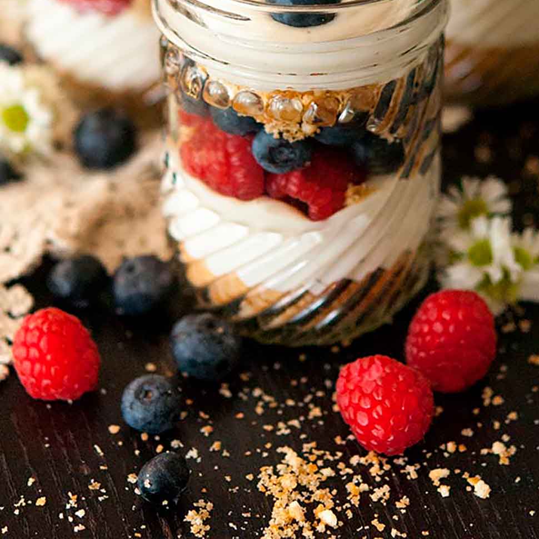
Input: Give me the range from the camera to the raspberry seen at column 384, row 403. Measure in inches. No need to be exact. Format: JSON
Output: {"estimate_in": 19}
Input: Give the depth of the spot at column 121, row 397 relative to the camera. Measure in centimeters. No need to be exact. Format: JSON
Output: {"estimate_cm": 50}
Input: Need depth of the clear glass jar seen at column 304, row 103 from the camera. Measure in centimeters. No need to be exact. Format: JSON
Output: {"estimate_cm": 47}
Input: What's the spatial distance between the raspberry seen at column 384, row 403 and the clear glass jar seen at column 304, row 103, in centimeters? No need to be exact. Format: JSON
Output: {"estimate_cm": 7}
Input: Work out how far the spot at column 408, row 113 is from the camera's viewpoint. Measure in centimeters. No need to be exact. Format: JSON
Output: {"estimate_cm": 49}
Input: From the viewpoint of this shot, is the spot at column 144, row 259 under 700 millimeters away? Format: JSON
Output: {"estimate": true}
